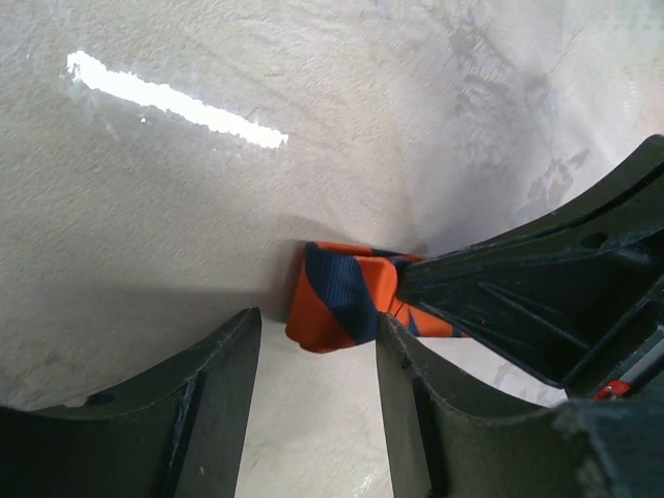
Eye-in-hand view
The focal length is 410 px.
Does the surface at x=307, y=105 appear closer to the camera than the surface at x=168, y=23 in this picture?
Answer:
No.
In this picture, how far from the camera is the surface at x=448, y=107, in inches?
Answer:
7.6
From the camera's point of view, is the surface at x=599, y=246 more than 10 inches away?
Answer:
No.
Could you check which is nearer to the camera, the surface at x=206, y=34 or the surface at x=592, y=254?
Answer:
surface at x=206, y=34
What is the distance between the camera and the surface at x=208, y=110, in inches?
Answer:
4.8
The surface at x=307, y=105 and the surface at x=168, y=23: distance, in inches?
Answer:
2.0
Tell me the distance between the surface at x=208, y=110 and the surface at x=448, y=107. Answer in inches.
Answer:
4.7
